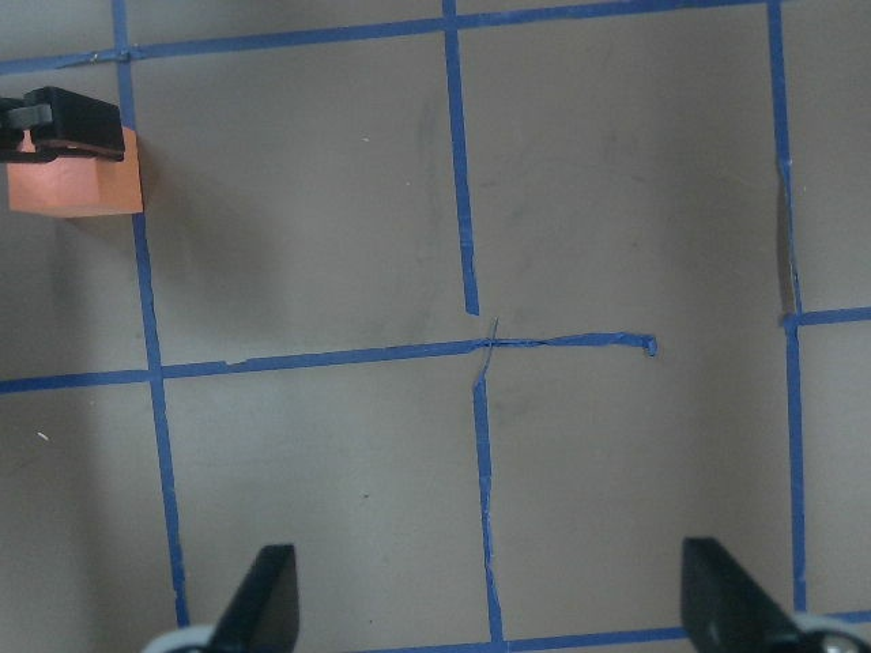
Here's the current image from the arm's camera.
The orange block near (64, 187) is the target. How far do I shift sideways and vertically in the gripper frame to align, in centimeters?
Left by 25.9 centimeters, then up by 12.4 centimeters.
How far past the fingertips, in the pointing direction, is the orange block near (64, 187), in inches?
10.4 inches.
